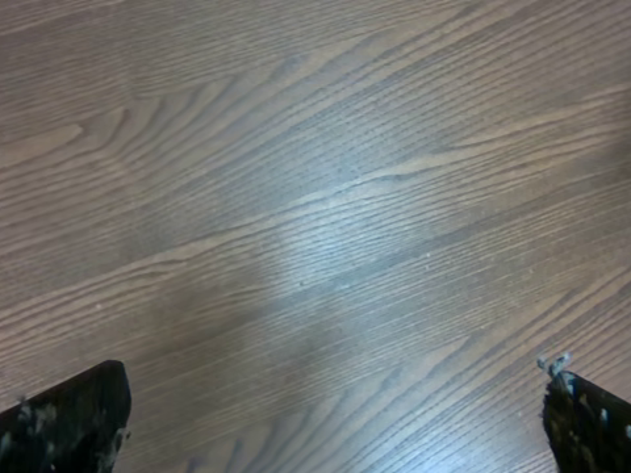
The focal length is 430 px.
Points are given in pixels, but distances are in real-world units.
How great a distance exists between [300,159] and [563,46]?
28.0 cm

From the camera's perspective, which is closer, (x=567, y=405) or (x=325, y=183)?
(x=567, y=405)

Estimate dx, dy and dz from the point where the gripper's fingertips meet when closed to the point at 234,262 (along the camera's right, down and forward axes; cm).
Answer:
(-7.1, -1.3, 26.3)

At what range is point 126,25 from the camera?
14.48 inches

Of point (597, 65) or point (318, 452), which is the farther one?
point (597, 65)

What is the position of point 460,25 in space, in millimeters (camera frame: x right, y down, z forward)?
(136, -197, 389)

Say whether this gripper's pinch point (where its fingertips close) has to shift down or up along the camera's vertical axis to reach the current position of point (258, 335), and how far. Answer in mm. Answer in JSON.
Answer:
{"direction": "down", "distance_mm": 48}

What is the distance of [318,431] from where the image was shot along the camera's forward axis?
351 millimetres

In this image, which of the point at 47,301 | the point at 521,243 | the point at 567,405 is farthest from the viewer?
the point at 521,243

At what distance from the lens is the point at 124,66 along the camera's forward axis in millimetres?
365

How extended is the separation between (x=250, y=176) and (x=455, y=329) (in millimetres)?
220

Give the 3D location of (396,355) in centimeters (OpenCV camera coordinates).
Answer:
(6.9, 10.1, 36.1)

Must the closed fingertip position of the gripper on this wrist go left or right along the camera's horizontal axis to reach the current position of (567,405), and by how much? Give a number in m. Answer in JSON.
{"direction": "right", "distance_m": 0.046}

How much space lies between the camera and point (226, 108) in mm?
368

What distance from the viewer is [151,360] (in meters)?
0.347

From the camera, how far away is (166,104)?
14.35 inches

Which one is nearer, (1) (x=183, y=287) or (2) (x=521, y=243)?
(1) (x=183, y=287)

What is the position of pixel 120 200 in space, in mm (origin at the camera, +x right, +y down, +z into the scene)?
(-157, -29, 355)

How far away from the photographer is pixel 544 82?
391mm

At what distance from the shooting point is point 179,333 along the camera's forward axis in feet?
1.148

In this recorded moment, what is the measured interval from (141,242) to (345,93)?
0.213 m

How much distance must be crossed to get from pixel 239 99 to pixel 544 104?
0.282m

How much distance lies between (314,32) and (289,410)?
32.6 cm

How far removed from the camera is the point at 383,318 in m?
0.362

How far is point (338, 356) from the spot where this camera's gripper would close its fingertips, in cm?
27.1

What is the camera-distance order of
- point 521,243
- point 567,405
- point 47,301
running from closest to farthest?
point 567,405 < point 47,301 < point 521,243

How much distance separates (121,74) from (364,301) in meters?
0.278
